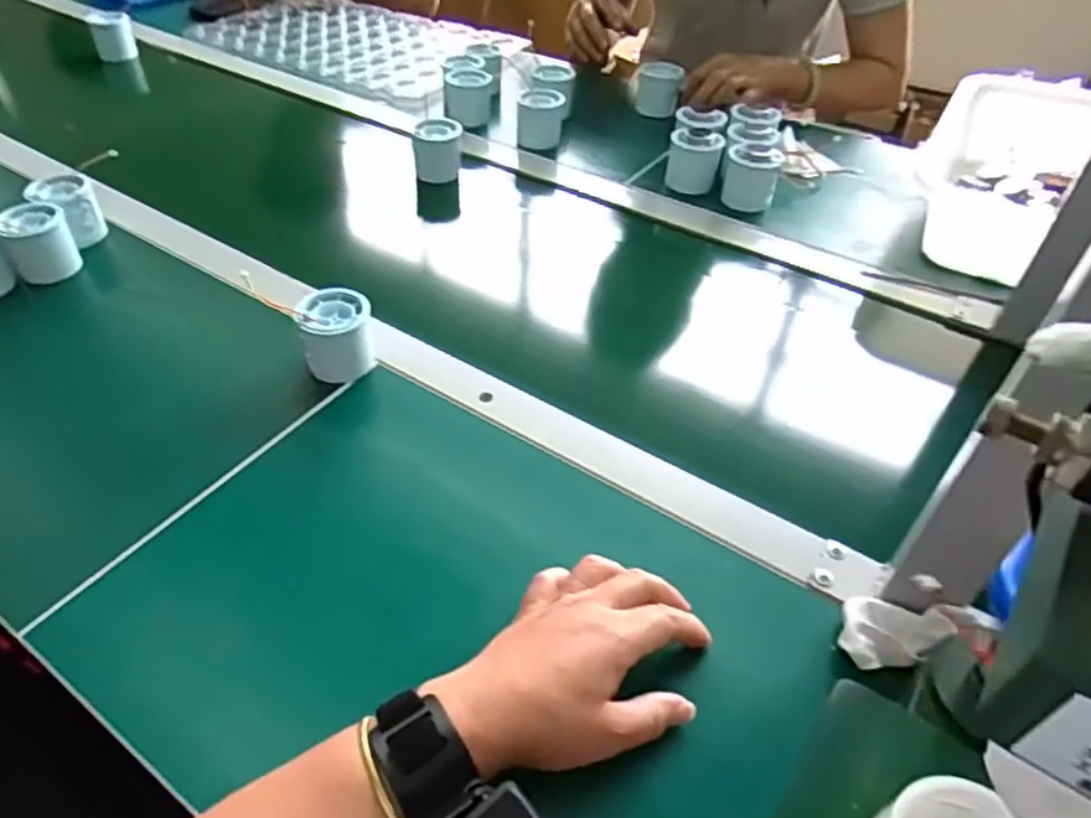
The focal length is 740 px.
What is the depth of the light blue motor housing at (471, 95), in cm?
92.3
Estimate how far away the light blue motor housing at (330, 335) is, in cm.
57.2
